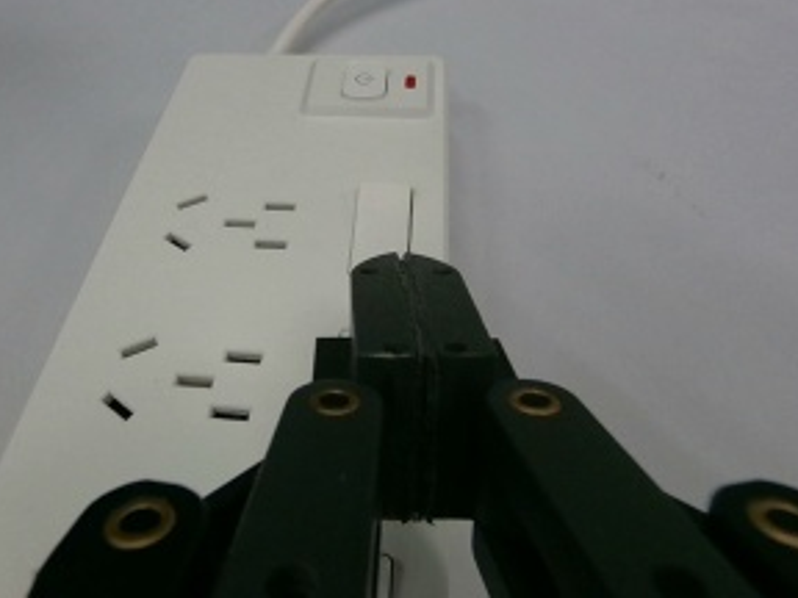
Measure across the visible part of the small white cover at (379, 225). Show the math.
True size ≈ 1.3 cm
Endpoints: (353, 224), (408, 228)
Apparent size = √((408 - 353)² + (228 - 224)²) = 55 px
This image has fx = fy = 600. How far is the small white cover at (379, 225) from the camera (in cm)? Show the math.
Distance = focal length × true size / apparent size = 600 × 1.3 / 55 = 14.2 cm
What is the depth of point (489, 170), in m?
0.192
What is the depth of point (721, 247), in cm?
16.7
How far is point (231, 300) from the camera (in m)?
0.135
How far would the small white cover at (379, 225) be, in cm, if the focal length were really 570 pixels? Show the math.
Distance = focal length × true size / apparent size = 570 × 1.3 / 55 = 13.5 cm
